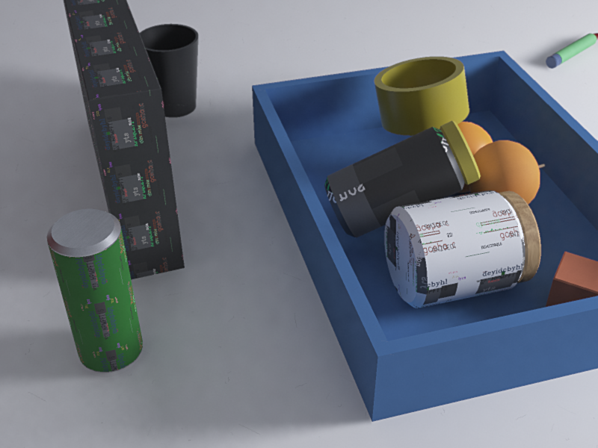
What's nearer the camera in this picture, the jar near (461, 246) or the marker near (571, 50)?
the jar
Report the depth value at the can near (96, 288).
57.7 cm
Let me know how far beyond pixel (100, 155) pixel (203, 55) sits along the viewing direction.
43.3 cm
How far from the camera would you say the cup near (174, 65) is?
89.2 cm
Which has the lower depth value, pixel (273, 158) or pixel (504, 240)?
pixel (504, 240)
